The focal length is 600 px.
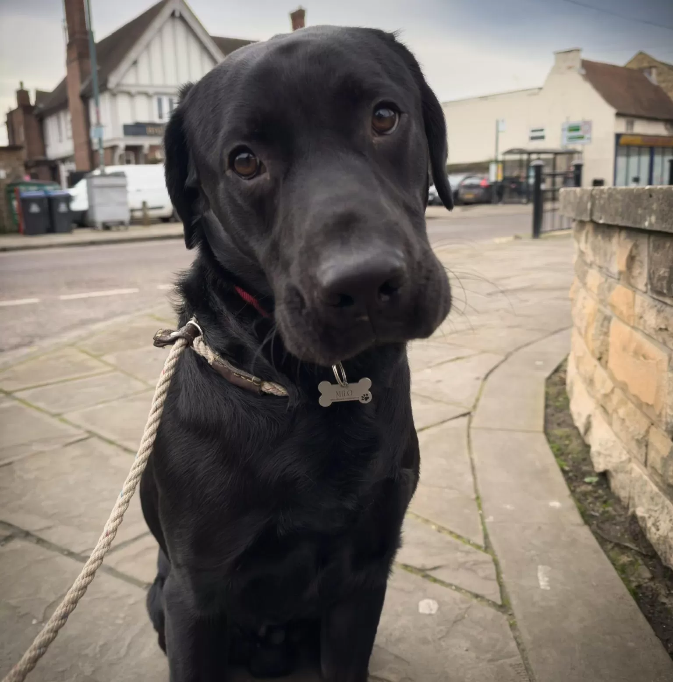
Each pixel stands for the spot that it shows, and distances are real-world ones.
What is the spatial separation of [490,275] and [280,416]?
20.5 ft

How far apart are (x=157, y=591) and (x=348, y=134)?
1.36m

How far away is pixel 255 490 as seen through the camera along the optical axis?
1.36m

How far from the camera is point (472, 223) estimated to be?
1612cm

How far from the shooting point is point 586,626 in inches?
71.4

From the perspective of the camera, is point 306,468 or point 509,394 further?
point 509,394

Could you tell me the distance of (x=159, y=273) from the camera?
8695mm

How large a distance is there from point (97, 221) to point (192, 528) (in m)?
17.3

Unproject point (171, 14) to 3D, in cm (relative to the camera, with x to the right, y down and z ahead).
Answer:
(-778, -1535, 2836)

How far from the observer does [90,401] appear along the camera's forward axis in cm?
362

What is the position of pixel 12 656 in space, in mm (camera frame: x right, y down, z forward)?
(-949, 922, 1763)

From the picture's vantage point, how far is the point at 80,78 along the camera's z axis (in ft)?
98.2

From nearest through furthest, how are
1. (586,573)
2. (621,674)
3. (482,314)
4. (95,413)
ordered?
(621,674) → (586,573) → (95,413) → (482,314)

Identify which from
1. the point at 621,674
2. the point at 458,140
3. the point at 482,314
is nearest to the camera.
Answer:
the point at 621,674

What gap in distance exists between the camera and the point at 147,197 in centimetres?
1869

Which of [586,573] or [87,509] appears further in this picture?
[87,509]

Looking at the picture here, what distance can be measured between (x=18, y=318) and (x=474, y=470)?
5.03 m

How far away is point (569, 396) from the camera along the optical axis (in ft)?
11.2

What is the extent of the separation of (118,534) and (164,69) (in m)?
30.6

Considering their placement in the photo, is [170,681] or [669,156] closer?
[170,681]

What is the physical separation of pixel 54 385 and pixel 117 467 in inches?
55.4

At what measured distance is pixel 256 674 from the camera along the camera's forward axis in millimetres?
1708

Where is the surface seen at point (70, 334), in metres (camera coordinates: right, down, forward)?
(-2.37, -0.06, 5.38)
